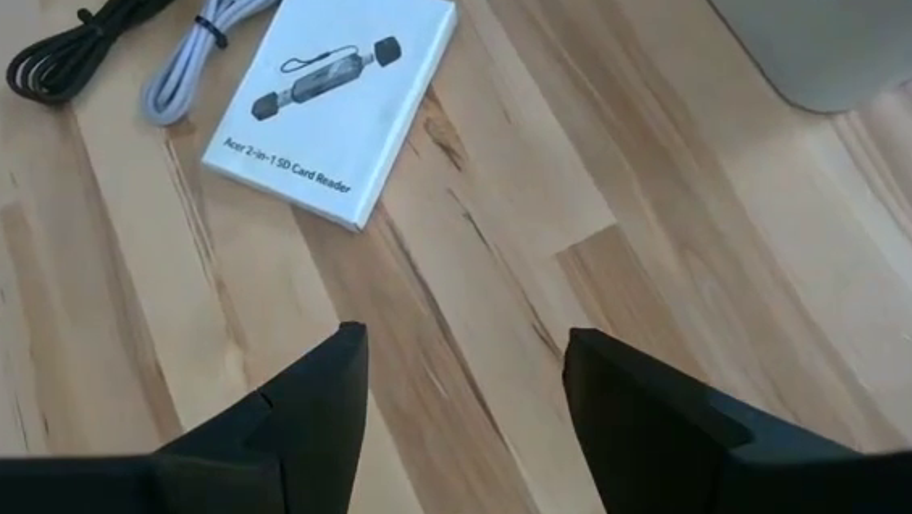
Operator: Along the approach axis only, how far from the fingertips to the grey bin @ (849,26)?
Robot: around 0.104 m
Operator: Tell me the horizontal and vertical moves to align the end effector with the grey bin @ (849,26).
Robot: 0.141 m right / 0.066 m up
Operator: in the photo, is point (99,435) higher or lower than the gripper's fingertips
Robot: lower
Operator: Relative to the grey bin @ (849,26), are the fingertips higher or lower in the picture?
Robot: lower
